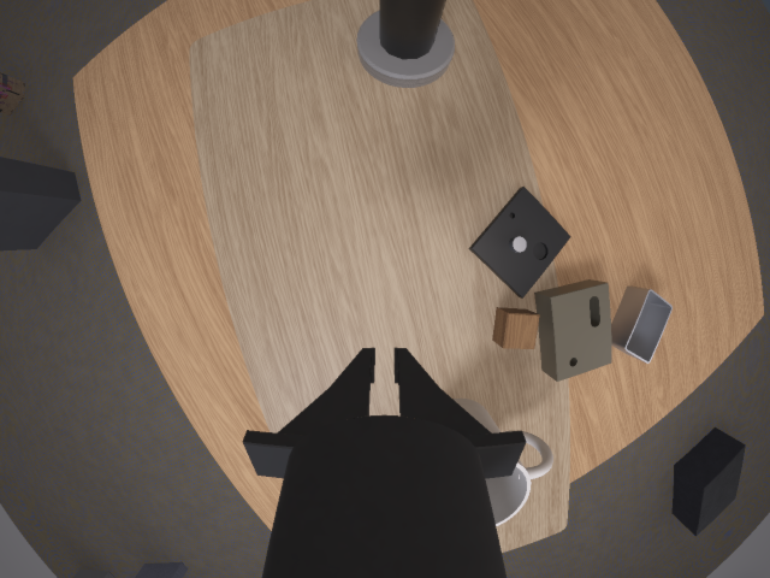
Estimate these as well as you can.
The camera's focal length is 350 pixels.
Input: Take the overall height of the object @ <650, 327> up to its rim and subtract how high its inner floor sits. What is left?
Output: Around 1.4 inches.
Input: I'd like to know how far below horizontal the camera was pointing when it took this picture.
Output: Around 84 degrees.
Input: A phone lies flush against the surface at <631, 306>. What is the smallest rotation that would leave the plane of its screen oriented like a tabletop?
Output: Around 90 degrees.
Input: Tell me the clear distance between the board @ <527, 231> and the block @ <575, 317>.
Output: Around 0.4 inches.
